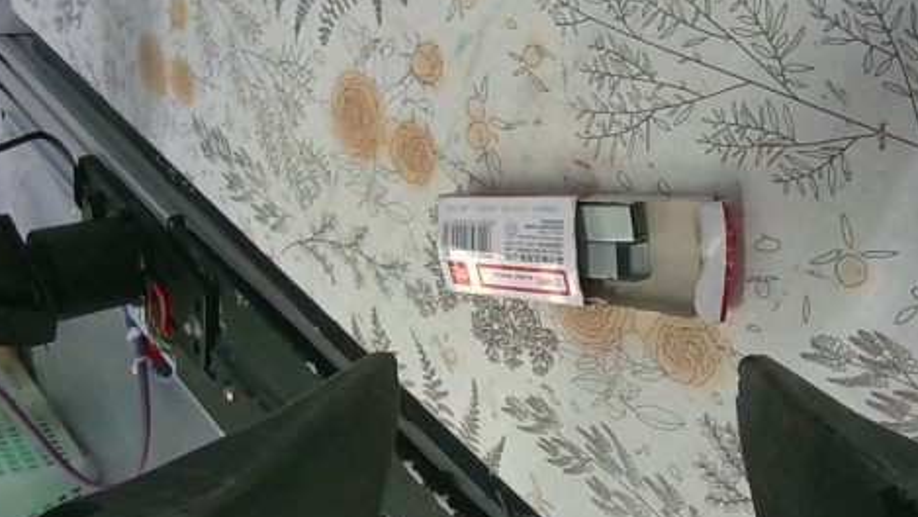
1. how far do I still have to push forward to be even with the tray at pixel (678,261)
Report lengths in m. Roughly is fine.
Still 0.08 meters.
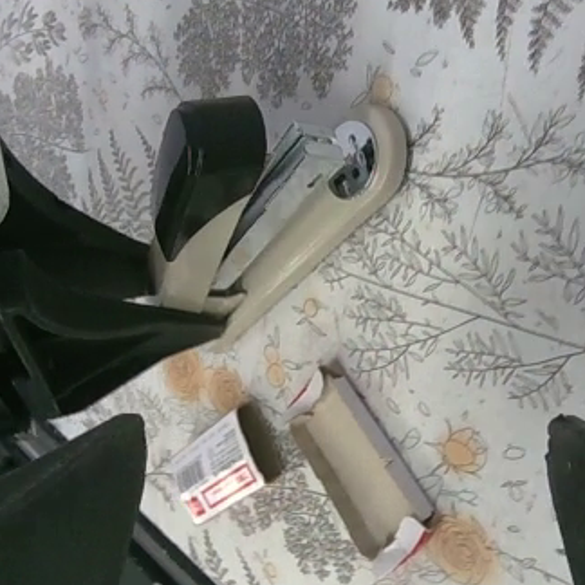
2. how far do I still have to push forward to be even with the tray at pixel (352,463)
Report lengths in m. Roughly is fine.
Still 0.07 meters.
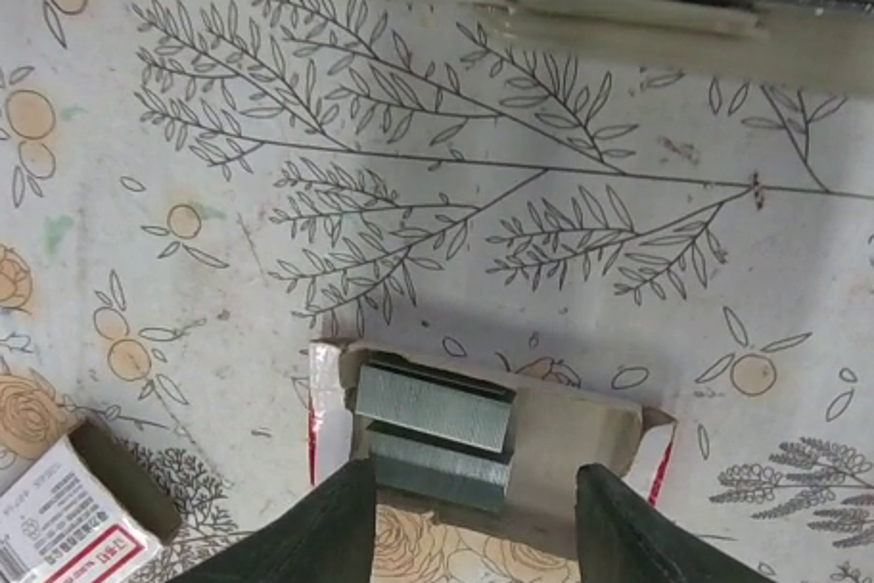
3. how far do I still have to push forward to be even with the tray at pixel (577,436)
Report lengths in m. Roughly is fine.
Still 0.02 meters.
